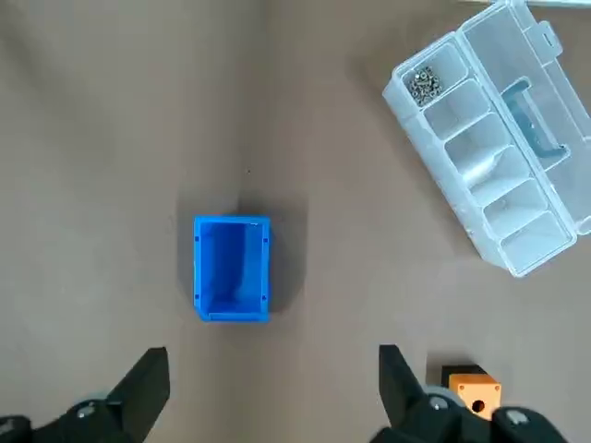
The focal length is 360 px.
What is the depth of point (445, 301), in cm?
62.6
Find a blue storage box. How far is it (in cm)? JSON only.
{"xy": [231, 258], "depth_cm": 61.6}
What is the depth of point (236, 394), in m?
0.637
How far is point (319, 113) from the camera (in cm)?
59.9
